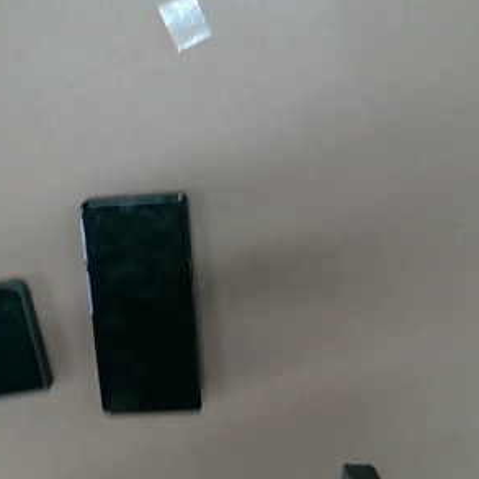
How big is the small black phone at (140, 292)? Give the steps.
Physical size ~ 15.6 cm
Edges: (133, 194), (150, 411)
Size in the image = sqrt((150 - 133)**2 + (411 - 194)**2) = 218 px
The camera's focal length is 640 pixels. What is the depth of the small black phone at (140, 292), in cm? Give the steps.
Depth = focal length * physical size / size in the image = 640 * 15.6 / 218 = 45.8 cm
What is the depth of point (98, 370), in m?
0.44
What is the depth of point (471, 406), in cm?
45.9
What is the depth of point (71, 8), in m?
0.40
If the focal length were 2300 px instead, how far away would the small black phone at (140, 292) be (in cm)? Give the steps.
Depth = focal length * physical size / size in the image = 2300 * 15.6 / 218 = 164.6 cm
